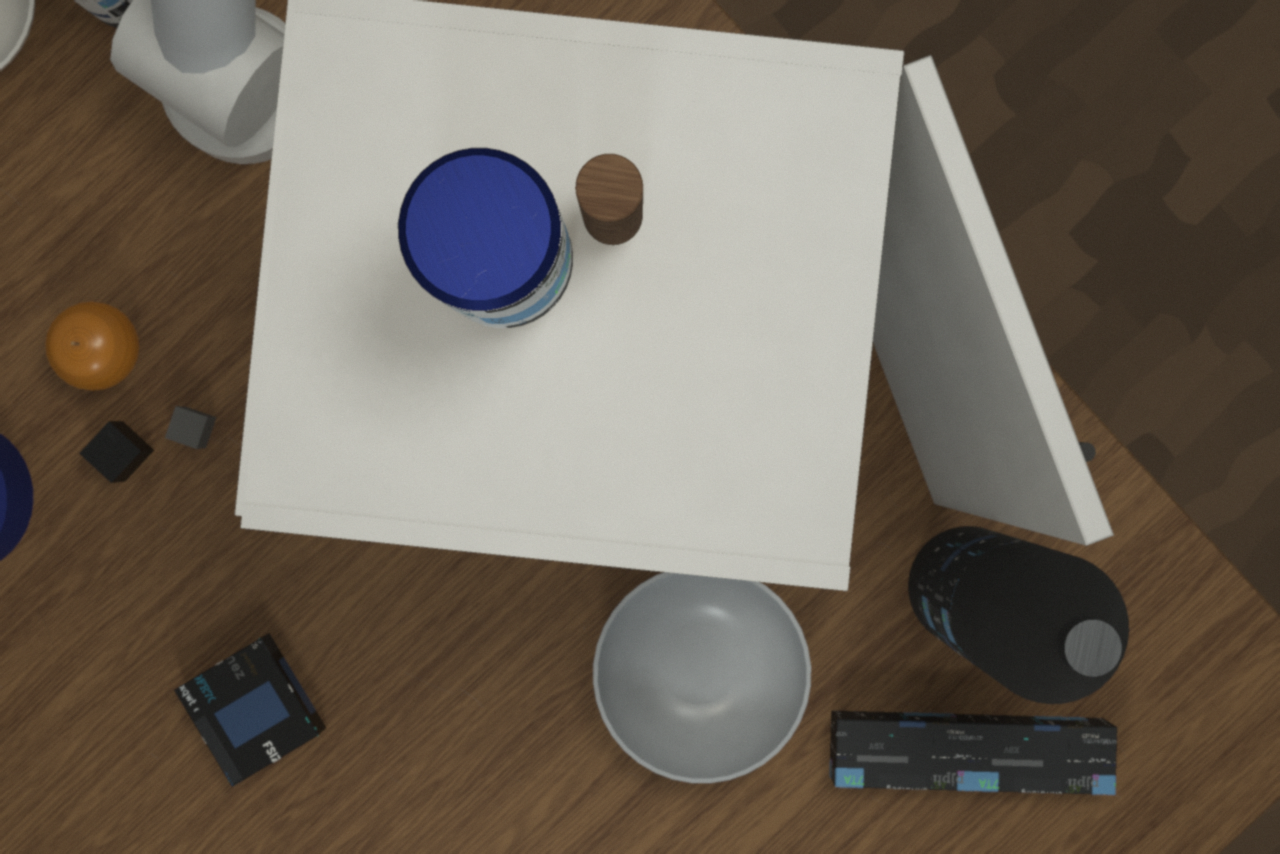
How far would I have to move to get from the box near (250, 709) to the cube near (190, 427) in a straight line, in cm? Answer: approx. 20.5 cm
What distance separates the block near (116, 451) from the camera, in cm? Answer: approx. 109.8 cm
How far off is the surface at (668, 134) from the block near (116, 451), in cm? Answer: approx. 54.7 cm
